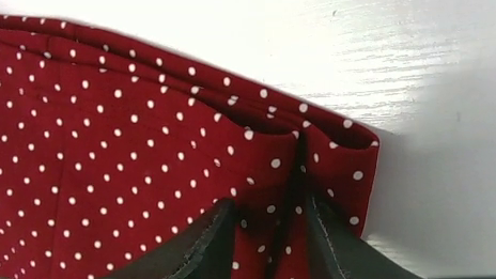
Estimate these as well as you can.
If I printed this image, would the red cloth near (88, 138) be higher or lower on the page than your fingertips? Higher.
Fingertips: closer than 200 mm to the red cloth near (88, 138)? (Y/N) Y.
